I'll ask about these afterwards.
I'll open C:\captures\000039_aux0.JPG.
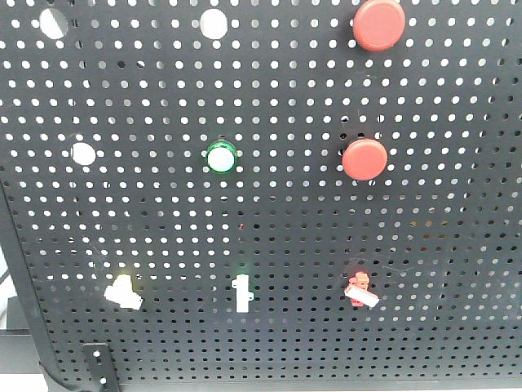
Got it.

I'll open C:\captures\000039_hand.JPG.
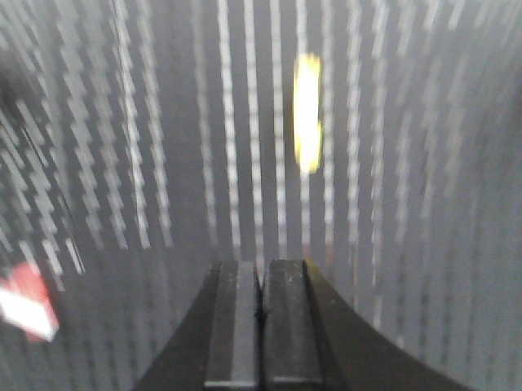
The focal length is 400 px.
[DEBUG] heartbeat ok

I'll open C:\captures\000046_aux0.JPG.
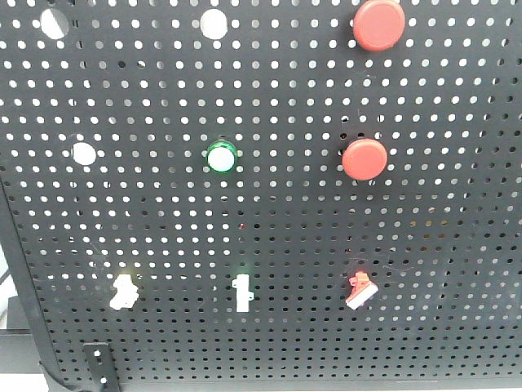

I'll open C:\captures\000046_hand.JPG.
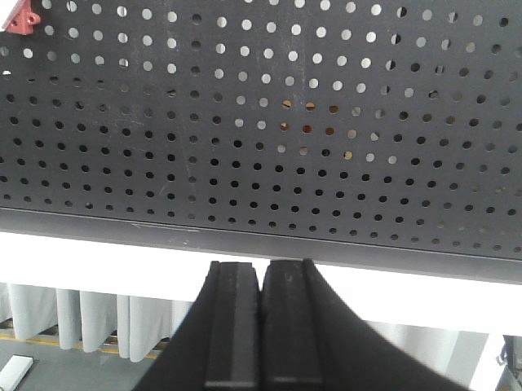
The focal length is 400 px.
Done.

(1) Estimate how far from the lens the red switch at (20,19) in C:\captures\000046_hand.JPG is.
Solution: About 25.5 centimeters from the camera.
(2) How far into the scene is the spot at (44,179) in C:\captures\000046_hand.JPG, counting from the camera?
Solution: Roughly 31.2 centimeters.
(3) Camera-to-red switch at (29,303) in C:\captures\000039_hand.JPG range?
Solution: It's roughly 29.5 centimeters from the lens.
